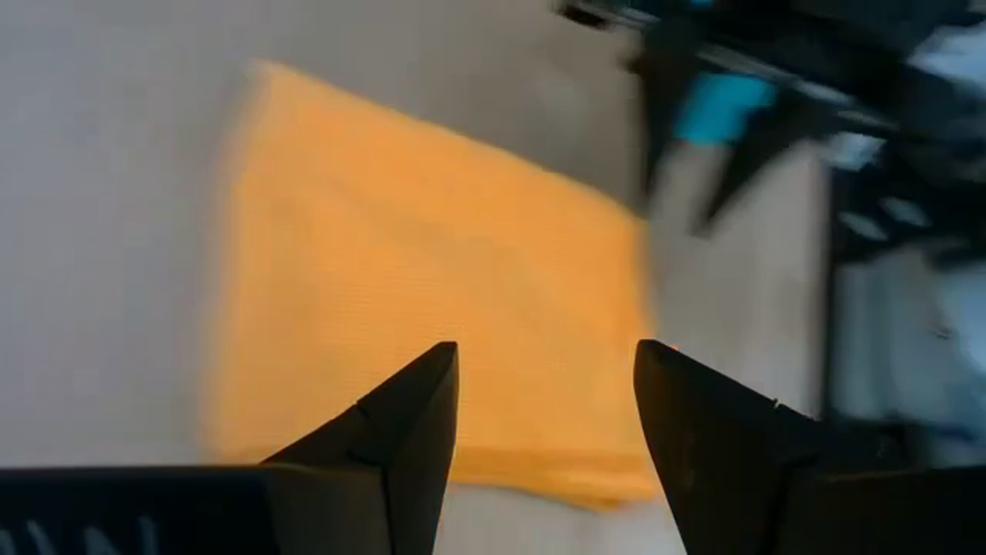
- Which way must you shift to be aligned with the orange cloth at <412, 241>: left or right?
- Left.
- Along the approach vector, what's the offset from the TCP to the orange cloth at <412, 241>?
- Around 9.5 centimeters.
